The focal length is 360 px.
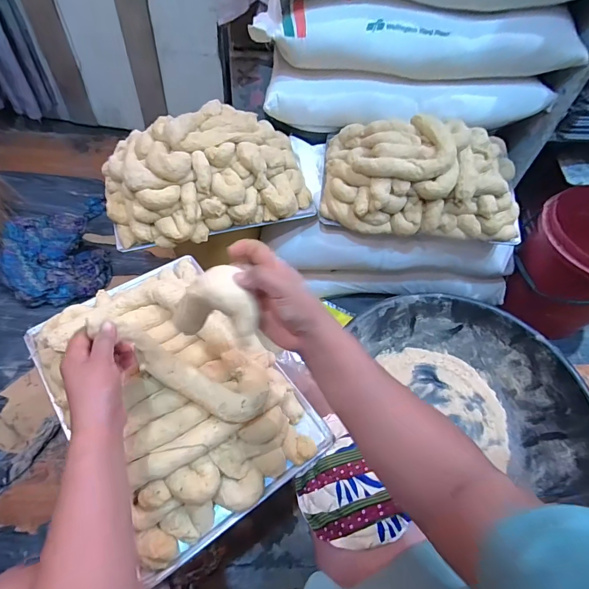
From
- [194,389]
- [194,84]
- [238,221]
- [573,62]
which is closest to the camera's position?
[194,389]

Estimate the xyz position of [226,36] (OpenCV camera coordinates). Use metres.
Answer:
(-0.217, -0.804, 1.166)

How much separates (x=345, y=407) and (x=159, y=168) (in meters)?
0.598

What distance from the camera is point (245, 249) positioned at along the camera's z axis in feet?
1.275

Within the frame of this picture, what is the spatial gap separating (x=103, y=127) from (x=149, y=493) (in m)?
1.467

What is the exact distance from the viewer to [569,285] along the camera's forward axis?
0.861 m

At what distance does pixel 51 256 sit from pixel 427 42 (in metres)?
1.118

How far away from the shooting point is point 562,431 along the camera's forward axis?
798 mm

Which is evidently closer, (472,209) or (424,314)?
(472,209)

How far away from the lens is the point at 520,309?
105.3 cm

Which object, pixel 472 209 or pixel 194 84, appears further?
pixel 194 84

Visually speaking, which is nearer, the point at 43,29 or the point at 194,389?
the point at 194,389

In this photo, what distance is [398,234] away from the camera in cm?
85.0

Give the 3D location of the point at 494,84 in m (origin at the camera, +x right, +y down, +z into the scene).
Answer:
(0.487, -0.513, 0.950)

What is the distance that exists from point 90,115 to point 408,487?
1623mm

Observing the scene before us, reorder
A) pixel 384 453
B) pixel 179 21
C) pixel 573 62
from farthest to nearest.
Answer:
pixel 179 21, pixel 573 62, pixel 384 453

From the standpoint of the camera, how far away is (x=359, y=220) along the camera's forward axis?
32.30 inches

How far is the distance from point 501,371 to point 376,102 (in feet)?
2.407

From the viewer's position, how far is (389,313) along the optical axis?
914 mm

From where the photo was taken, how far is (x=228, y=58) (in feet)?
3.983

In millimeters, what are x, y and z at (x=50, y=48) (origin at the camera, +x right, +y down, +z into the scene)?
(-818, -820, 1210)

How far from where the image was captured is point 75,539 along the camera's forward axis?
289 millimetres

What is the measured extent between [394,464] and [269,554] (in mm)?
530
